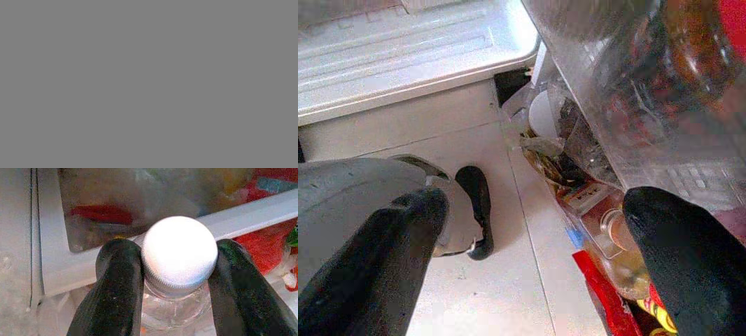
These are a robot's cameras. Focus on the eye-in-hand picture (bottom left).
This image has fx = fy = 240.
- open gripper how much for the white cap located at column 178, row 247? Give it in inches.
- 1.1 in
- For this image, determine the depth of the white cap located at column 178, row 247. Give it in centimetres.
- 8.9 cm
